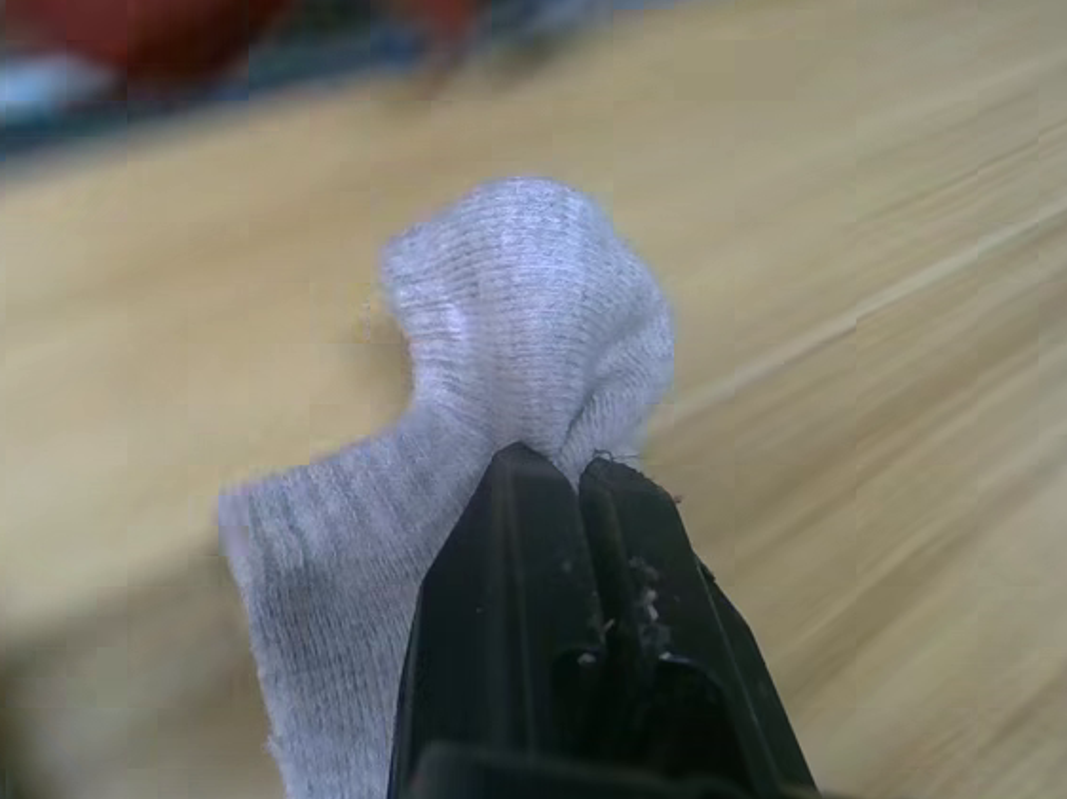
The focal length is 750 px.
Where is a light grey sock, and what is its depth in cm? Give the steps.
Location: (532, 315)
Edges: (271, 724), (597, 207)
Size in pixels = √((597 − 271)² + (724 − 207)²) = 611 px
Physical size ≈ 8.1 cm
Distance from the camera = focal length × physical size / size in pixels = 750 × 8.1 / 611 = 9.9 cm
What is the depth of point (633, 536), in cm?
7.5
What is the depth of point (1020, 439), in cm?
17.0
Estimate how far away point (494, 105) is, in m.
0.193
